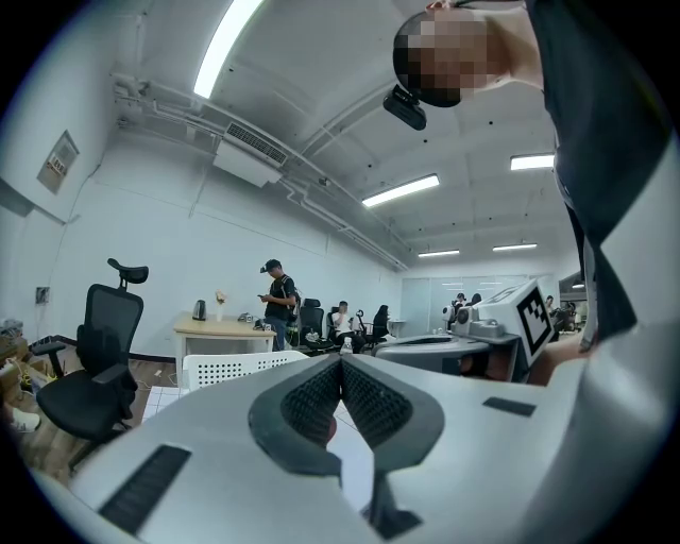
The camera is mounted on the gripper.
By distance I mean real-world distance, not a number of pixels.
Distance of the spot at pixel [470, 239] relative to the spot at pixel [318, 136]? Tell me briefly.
roughly 5.44 metres

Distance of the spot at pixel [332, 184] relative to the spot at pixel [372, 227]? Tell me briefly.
roughly 1.85 metres

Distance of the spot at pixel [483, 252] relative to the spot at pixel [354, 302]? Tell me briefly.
roughly 4.56 metres

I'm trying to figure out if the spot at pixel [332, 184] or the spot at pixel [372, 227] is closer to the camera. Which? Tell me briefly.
The closer one is the spot at pixel [332, 184].

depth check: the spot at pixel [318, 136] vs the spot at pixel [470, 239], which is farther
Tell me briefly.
The spot at pixel [470, 239] is more distant.

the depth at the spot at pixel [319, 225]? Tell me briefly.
Its depth is about 3.53 metres.

